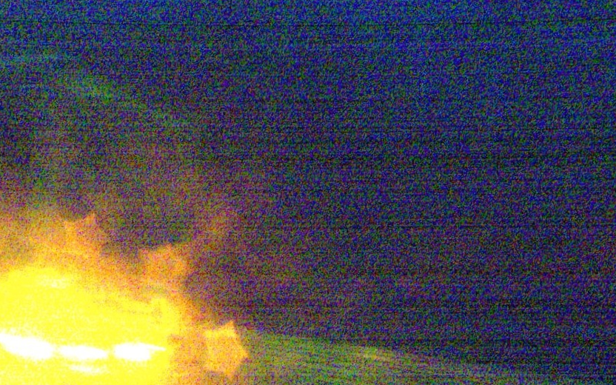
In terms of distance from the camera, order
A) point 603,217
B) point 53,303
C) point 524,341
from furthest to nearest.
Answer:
point 603,217, point 524,341, point 53,303

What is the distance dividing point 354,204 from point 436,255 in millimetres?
3211

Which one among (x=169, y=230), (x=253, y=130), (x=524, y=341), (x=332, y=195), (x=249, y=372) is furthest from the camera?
(x=332, y=195)

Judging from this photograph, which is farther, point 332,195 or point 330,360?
point 332,195

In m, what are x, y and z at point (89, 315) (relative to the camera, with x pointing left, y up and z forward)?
(2.41, -1.29, 7.84)

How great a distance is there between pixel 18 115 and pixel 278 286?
18851 mm

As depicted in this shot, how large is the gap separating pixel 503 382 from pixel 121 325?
6.47 meters

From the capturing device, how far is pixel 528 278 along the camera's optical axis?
910 inches

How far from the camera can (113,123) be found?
319 inches

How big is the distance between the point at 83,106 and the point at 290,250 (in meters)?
21.6

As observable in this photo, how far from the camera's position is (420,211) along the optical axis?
85.7 feet

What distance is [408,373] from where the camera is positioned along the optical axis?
12397 millimetres

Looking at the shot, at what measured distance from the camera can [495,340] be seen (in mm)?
19185

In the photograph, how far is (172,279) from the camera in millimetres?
9090

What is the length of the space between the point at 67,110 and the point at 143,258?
1.80 metres

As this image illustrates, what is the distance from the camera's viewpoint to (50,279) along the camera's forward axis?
315 inches

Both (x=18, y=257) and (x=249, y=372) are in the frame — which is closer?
(x=18, y=257)

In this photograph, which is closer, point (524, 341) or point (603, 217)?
point (524, 341)

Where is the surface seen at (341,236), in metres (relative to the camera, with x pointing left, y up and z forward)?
(-1.02, -1.31, 22.62)

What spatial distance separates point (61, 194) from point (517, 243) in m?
19.4

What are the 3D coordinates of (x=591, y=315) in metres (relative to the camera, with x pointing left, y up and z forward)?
(-8.25, -3.47, 21.38)

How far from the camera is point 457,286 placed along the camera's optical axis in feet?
86.0

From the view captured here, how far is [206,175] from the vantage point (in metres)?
10.1
